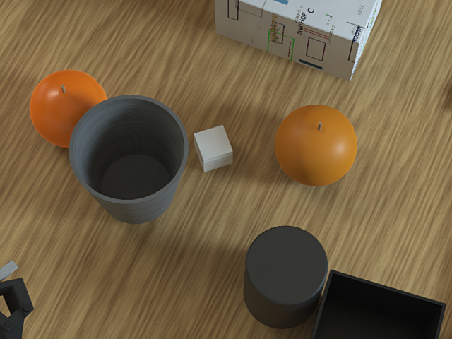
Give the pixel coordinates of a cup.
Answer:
(130, 156)

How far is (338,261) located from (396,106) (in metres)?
0.144

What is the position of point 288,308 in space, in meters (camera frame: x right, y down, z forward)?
(0.044, 0.098, 0.725)

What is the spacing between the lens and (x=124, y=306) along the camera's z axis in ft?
2.572

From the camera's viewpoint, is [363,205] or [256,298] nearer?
[256,298]

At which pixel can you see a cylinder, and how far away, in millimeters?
[284,276], 721 millimeters

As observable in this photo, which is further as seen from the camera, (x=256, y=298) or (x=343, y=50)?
(x=343, y=50)

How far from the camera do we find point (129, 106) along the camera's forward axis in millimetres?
775

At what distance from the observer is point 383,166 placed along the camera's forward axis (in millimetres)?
831

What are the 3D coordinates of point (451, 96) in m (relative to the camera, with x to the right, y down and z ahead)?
(0.186, -0.060, 0.856)

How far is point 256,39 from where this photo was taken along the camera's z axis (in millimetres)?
859

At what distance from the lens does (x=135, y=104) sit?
2.539 feet

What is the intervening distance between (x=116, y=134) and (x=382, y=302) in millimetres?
239

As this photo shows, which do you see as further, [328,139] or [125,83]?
[125,83]

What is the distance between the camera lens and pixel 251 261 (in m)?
0.725

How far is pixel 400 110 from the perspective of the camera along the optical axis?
2.790ft

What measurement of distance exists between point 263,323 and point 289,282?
6.8 cm

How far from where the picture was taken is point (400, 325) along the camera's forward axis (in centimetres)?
77.6

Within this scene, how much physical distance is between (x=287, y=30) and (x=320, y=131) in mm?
99
